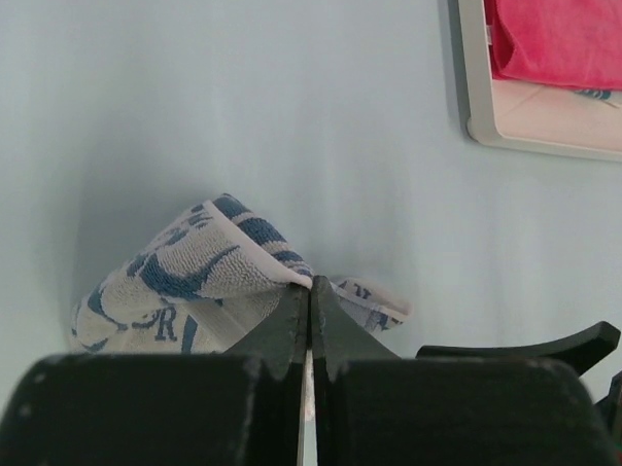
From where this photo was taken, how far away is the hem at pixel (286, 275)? 13.5 cm, roughly.
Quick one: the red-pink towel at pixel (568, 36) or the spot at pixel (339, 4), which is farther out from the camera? Looks like the red-pink towel at pixel (568, 36).
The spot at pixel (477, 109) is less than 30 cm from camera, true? No.
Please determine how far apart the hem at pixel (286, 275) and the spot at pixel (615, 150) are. Best guess: 60.7 cm.
